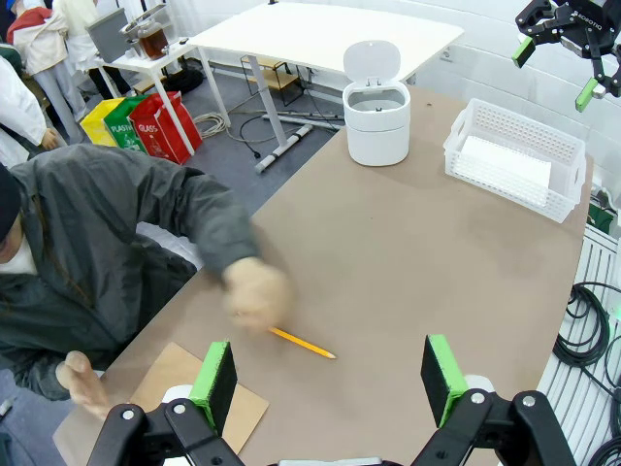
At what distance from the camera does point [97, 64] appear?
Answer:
228.1 cm
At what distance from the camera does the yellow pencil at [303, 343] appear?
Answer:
51.3 cm
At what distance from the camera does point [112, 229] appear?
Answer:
54.2 cm
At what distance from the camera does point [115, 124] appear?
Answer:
217.5 cm
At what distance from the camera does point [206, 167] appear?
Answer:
229.0 cm
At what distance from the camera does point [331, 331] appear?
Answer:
52.4 cm
